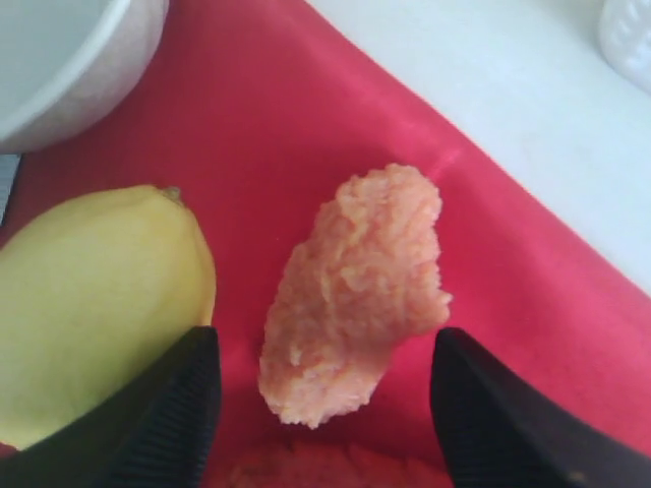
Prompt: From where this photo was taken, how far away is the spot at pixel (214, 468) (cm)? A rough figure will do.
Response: roughly 14 centimetres

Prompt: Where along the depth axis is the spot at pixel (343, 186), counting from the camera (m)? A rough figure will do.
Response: roughly 0.13 metres

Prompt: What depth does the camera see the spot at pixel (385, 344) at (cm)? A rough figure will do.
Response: roughly 12 centimetres

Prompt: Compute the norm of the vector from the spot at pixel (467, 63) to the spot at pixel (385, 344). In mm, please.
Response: roughly 87 millimetres

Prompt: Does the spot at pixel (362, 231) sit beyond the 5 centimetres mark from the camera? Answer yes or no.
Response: yes

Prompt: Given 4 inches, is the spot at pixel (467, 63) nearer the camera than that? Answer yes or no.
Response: no

